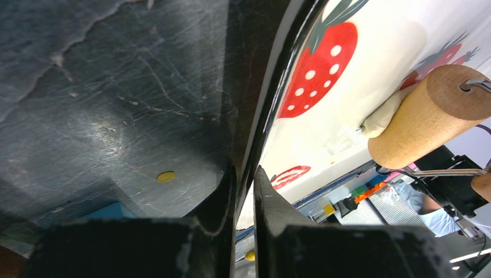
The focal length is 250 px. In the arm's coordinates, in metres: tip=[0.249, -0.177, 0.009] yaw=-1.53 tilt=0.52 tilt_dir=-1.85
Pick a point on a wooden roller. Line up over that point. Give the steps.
Wooden roller: pixel (440, 110)
Going straight down, the gripper lands at: (242, 165)
Gap right in the image ≈ 0.115 m
Gap up in the image ≈ 0.020 m
Image right, in the arm's axes = (cos(yaw), sin(yaw)) = (cos(-1.53), sin(-1.53)) = (0.041, -0.999)
Image up, in the arm's axes = (-sin(yaw), cos(yaw)) = (0.999, 0.041)
Move = gap right × image right + gap up × image up = 0.115 × (0.041, -0.999) + 0.020 × (0.999, 0.041) = (0.025, -0.114) m
New position = tip + move = (0.249, -0.177) + (0.025, -0.114) = (0.274, -0.291) m
Distance to move = √(0.025² + (-0.114)²) = 0.117 m
Lined up to begin with (within 0.02 m)? 0.117 ≥ 0.02, so no
